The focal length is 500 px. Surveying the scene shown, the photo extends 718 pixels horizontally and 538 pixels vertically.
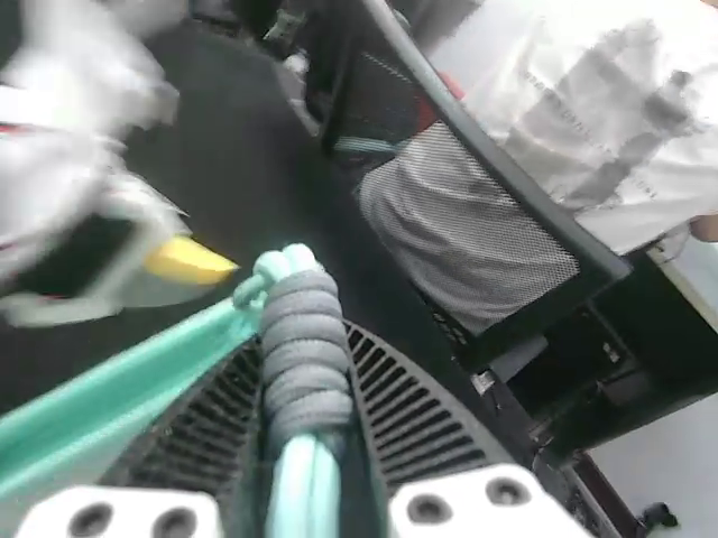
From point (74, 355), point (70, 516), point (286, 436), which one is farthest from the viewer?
point (74, 355)

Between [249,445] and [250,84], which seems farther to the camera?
[250,84]

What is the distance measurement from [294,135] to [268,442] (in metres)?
0.54

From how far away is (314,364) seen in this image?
10.5 centimetres

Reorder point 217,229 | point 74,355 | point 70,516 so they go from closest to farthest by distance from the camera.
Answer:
point 70,516, point 74,355, point 217,229

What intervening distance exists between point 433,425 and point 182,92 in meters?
0.53

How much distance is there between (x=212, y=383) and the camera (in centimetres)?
10.3

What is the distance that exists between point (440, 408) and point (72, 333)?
1.009ft

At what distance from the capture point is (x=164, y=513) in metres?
0.07

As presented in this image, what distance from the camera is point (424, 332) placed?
51.7 centimetres

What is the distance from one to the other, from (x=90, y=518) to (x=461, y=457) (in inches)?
2.23

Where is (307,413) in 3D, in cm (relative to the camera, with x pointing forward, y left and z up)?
(9.5, 1.3, -2.7)

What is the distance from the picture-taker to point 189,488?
0.08 m

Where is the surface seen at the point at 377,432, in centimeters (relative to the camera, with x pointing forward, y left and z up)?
(9.2, -0.1, -3.0)

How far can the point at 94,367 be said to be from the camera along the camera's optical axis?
319mm

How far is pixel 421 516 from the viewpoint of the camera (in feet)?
0.25

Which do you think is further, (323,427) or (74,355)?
(74,355)

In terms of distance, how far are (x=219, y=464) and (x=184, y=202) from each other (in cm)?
39.2

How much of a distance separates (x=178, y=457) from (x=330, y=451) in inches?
1.04

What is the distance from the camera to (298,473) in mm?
88

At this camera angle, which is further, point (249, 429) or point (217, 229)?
point (217, 229)

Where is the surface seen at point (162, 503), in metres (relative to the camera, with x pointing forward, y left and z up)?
(0.071, 0.030, -0.033)

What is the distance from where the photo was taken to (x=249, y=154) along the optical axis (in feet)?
1.74
